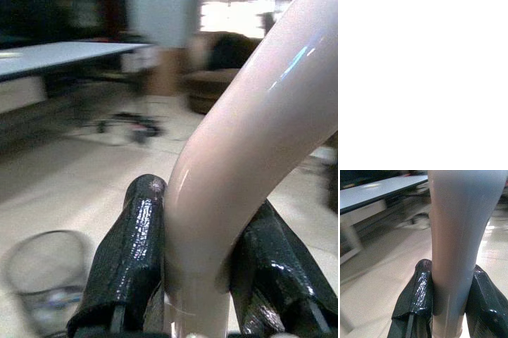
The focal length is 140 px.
Out of point (448, 286) and point (370, 321), the one further from the camera is point (370, 321).
The real-world distance between point (440, 283) and point (445, 324) is approximately 0.033 m.
Point (399, 297) has a depth from the camera of 0.068 m.
Along the camera's viewing axis, point (445, 324) is 0.083 m out.
The straight-line distance between point (473, 263) and point (474, 280) is 0.014 m.
